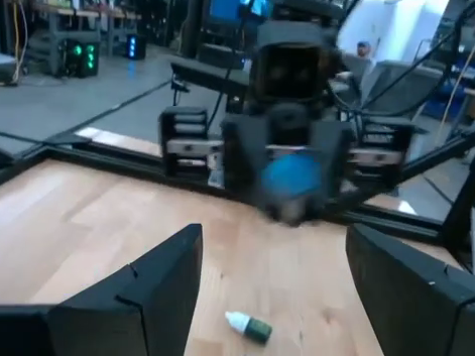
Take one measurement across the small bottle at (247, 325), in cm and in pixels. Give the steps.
Physical size ≈ 5.0 cm
Opposite edges: (225, 314), (269, 336)
Size in the image = √((269 − 225)² + (336 − 314)²) = 49 px
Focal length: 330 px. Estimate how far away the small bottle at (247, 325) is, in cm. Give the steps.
Distance from the camera = focal length × physical size ÷ size in the image = 330 × 5.0 ÷ 49 = 33.7 cm
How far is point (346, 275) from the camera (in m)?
0.444
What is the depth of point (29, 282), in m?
0.323
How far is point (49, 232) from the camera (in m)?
0.395
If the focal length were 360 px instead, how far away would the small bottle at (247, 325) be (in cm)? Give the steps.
Distance from the camera = focal length × physical size ÷ size in the image = 360 × 5.0 ÷ 49 = 36.7 cm
